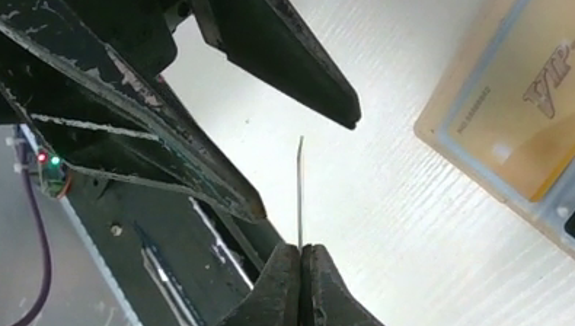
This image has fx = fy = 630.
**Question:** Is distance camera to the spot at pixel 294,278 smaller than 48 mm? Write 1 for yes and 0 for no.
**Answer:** 0

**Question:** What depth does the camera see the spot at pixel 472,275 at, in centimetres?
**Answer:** Around 30 cm.

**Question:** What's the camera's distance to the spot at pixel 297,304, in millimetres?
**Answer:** Close to 104 mm.

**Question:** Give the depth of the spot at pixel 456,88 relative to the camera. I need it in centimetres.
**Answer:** Maybe 29 cm.

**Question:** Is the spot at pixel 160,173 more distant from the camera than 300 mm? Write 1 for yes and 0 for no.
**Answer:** 0

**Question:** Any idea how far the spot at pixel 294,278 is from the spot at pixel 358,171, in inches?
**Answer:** About 9 in apart.

